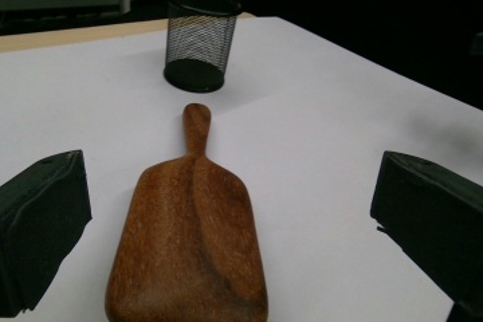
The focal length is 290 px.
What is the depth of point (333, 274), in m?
0.218
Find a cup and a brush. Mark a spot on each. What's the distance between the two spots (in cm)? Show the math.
Cup: pixel (201, 44), depth ~ 32.8 cm
Brush: pixel (188, 235), depth ~ 16.5 cm
Offset in the image plane ~ 17.3 cm
Depth offset = 32.8 - 16.5 = 16.3 cm
Distance = sqrt(offset in the image plane**2 + depth offset**2) = sqrt(17.3**2 + 16.3**2) = 23.8 cm
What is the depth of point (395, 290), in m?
0.217
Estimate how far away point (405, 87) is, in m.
0.501
